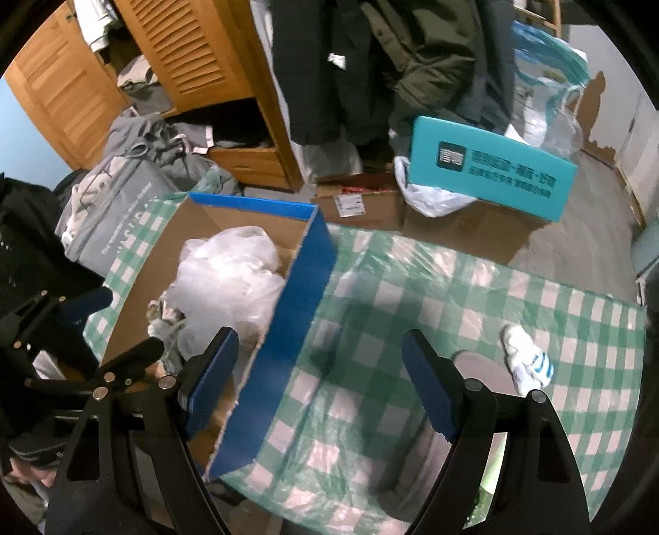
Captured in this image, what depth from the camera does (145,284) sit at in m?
0.303

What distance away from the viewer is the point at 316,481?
213 mm

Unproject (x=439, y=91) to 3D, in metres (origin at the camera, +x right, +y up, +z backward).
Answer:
(0.197, 0.287, -0.309)

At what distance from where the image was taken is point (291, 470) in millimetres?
223

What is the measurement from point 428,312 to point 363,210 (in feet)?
1.546

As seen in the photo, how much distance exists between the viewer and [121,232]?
510 mm

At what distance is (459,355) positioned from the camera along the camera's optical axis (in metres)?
0.260

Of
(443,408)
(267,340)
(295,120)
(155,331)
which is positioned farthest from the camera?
(295,120)

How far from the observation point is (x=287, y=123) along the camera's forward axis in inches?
23.85

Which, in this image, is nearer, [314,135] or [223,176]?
[314,135]

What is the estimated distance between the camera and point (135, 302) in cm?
29.0

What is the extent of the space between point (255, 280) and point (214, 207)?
167mm

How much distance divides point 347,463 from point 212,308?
0.228 metres

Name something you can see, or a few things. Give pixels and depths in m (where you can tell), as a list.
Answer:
- teal carton (490,181): 0.371 m
- white mesh bath pouf (223,280)
- wooden louvred wardrobe (194,54)
- white-and-blue sock (527,358): 0.204 m

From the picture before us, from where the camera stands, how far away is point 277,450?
0.241m

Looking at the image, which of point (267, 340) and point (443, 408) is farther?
point (267, 340)

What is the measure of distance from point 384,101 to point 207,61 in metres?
0.505

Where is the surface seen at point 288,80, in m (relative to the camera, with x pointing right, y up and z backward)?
(-0.063, 0.389, -0.428)
